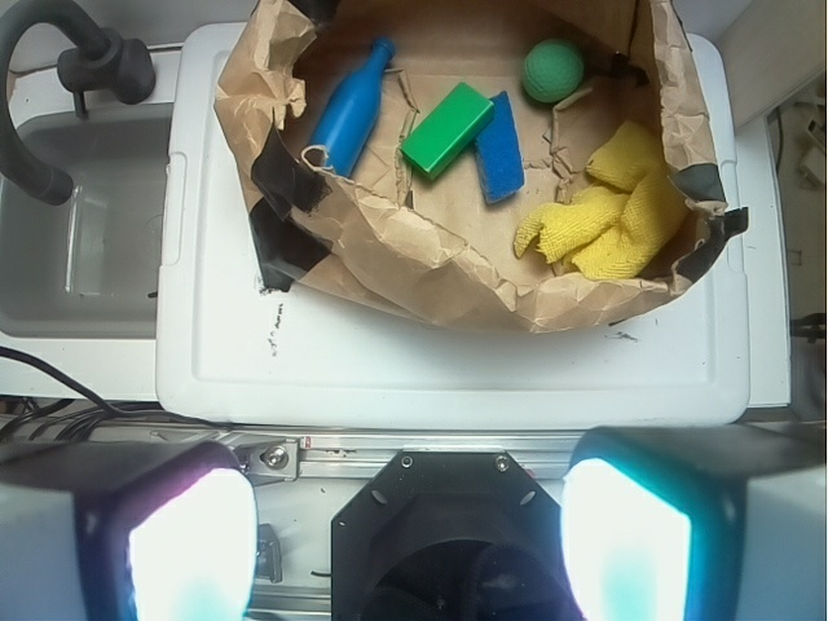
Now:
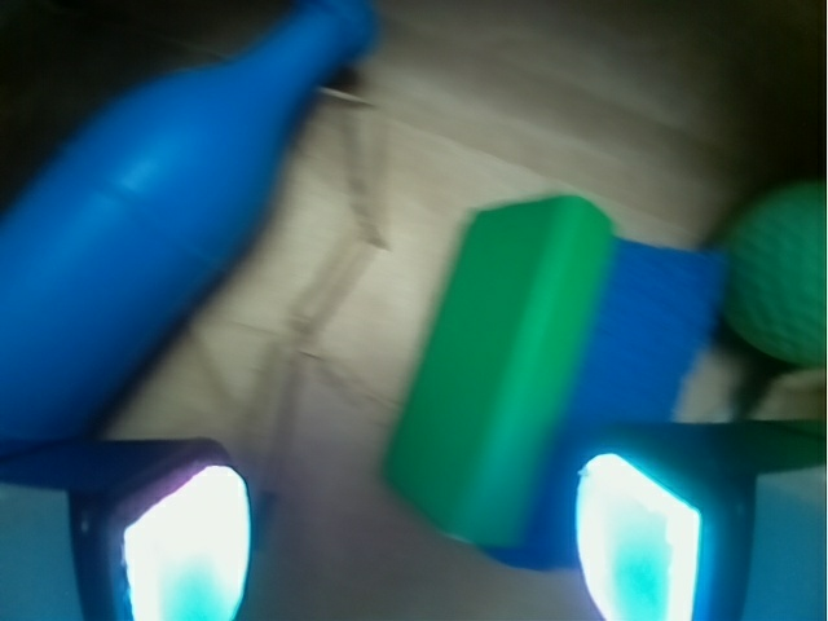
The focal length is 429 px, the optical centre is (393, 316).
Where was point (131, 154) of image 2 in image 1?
[357, 94]
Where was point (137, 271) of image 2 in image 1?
[365, 122]
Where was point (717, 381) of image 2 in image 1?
[543, 121]
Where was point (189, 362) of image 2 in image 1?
[372, 162]
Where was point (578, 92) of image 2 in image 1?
[462, 46]
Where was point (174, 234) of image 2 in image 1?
[370, 112]
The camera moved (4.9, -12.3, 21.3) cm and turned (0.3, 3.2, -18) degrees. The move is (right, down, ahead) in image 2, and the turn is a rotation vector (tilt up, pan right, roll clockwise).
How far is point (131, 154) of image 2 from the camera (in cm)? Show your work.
Match in image 1: (357, 94)
Lens distortion: too large to triangulate
Depth by eye ≈ 6.6 cm
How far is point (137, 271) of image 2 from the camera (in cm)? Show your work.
Match in image 1: (365, 122)
Lens distortion: small
Corrected for the turn = (365, 122) rotated by (-0.3, -3.2, 18) degrees = (402, 122)
Shift in x = 402 - 137 = 265 px
Pixels from centre = 402 - 393 = 9 px
Depth = (focal length × move right - pixels from centre × move ahead) / shift = (429 × 4.9 - 9 × 21.3) / 265 = (2102.1 - 191.7) / 265 = 1910.4 / 265 = 7.2 cm
